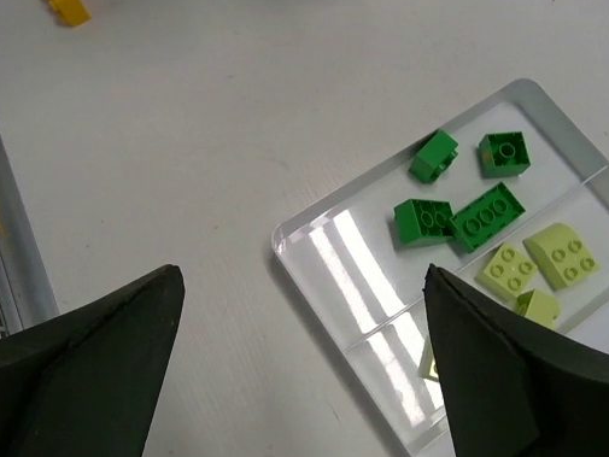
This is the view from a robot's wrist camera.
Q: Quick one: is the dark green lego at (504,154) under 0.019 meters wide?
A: no
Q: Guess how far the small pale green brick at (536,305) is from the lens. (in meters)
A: approximately 0.341 meters
